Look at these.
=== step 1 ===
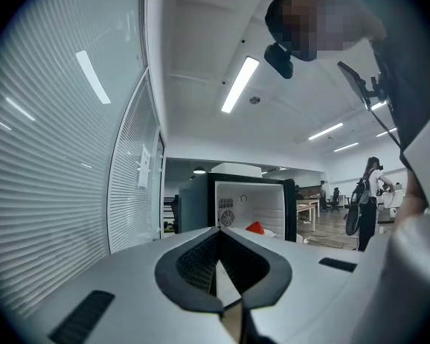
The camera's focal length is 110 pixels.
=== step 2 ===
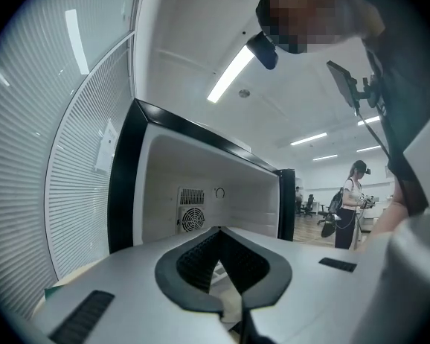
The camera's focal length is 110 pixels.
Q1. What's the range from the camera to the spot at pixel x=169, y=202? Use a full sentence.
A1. The range from the camera to the spot at pixel x=169, y=202 is 0.3 meters.

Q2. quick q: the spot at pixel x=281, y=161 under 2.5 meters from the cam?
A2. No.

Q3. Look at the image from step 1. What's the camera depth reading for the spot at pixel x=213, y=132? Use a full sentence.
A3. The distance from the camera to the spot at pixel x=213, y=132 is 3.2 meters.

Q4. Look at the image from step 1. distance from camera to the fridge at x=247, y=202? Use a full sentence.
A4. The fridge at x=247, y=202 is at a depth of 0.6 meters.

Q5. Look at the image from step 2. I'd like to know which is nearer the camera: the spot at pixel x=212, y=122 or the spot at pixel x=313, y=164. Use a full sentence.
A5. Between the spot at pixel x=212, y=122 and the spot at pixel x=313, y=164, the lens is nearest to the spot at pixel x=212, y=122.

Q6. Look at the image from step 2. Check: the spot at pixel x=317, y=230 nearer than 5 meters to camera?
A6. Yes.

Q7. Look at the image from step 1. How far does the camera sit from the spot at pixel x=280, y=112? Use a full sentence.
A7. In camera coordinates, the spot at pixel x=280, y=112 has a depth of 2.8 meters.

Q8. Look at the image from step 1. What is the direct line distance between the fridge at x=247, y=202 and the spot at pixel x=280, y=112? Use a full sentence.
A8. The spot at pixel x=280, y=112 lies at a distance from the fridge at x=247, y=202 of about 3.4 meters.

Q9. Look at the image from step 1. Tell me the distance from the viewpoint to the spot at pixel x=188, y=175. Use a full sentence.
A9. The spot at pixel x=188, y=175 appears at a camera distance of 3.6 meters.

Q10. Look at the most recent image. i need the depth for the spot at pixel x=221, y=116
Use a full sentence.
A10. The spot at pixel x=221, y=116 lies at roughly 3.2 meters from the camera.

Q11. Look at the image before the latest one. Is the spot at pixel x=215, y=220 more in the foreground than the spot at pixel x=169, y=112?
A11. Yes.

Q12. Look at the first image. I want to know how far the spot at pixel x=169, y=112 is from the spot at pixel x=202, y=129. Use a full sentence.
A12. The real-world distance between the spot at pixel x=169, y=112 and the spot at pixel x=202, y=129 is approximately 1.0 meters.

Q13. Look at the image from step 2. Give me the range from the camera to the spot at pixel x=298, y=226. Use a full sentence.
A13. From the lens, the spot at pixel x=298, y=226 is about 3.2 meters away.

